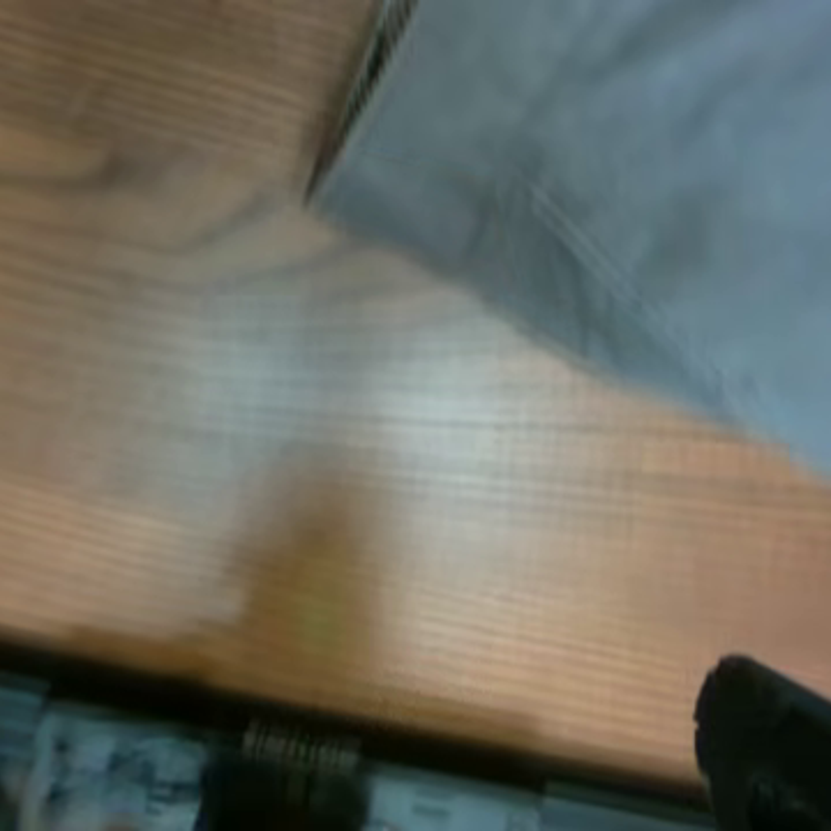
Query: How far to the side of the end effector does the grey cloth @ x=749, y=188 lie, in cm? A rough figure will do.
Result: Just about 10cm to the right.
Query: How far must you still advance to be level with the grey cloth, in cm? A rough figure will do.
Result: About 12cm along the axis.
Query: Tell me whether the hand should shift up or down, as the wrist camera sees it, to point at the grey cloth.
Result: Up from the camera's view.
